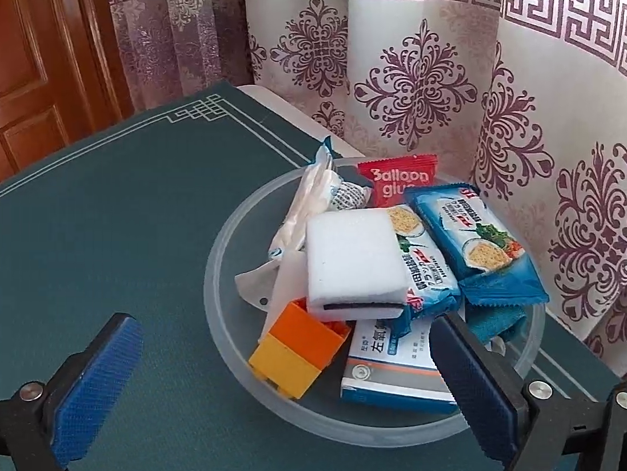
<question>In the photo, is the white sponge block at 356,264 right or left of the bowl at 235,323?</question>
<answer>Right</answer>
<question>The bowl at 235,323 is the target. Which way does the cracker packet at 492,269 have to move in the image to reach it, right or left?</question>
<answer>Left</answer>
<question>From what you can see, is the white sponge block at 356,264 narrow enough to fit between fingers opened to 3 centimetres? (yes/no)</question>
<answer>No</answer>
